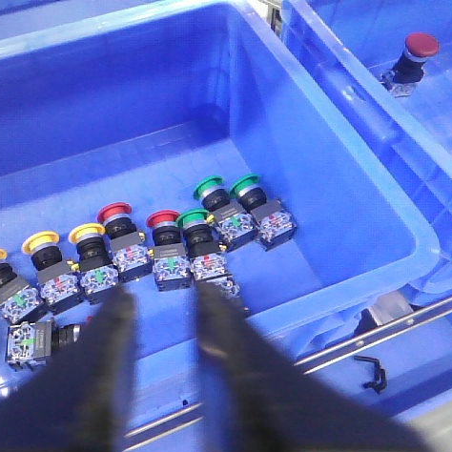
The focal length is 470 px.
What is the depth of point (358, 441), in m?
0.054
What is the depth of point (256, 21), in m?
0.439
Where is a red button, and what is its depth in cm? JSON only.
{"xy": [421, 45], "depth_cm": 55.1}
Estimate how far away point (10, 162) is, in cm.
52.8
